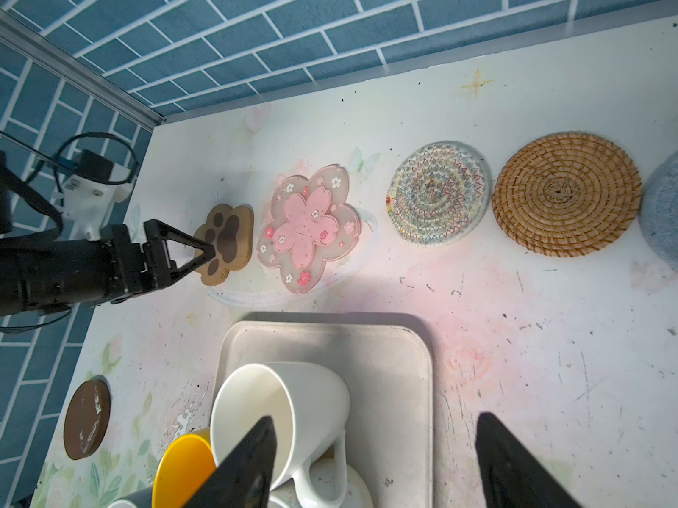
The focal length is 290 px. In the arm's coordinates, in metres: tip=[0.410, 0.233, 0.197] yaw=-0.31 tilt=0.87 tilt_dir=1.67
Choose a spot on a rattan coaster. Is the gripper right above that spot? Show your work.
Rattan coaster: pixel (570, 184)
Where the gripper would land: (458, 388)
Gap right in the picture ≈ 0.111 m
Gap up in the picture ≈ 0.157 m
Picture right, in the arm's axes = (cos(yaw), sin(yaw)) = (cos(-0.31), sin(-0.31)) = (0.952, -0.305)
Picture up, in the arm's axes = (-sin(yaw), cos(yaw)) = (0.305, 0.952)
Move = gap right × picture right + gap up × picture up = 0.111 × (0.952, -0.305) + 0.157 × (0.305, 0.952) = (0.154, 0.116) m
Target = tip + move = (0.410, 0.233) + (0.154, 0.116) = (0.564, 0.349) m
Length of the move = √(0.154² + 0.116²) = 0.193 m
Lined up (within 0.02 m)? 0.193 ≥ 0.02, so no
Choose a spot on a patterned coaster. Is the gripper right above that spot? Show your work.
Patterned coaster: pixel (437, 200)
Where the gripper would land: (458, 388)
Gap right in the picture ≈ -0.002 m
Gap up in the picture ≈ 0.170 m
Picture right, in the arm's axes = (cos(yaw), sin(yaw)) = (cos(-0.31), sin(-0.31)) = (0.952, -0.305)
Picture up, in the arm's axes = (-sin(yaw), cos(yaw)) = (0.305, 0.952)
Move = gap right × picture right + gap up × picture up = -0.002 × (0.952, -0.305) + 0.170 × (0.305, 0.952) = (0.050, 0.162) m
Target = tip + move = (0.410, 0.233) + (0.050, 0.162) = (0.460, 0.395) m
Length of the move = √(0.050² + 0.162²) = 0.170 m
Lined up (within 0.02 m)? 0.170 ≥ 0.02, so no
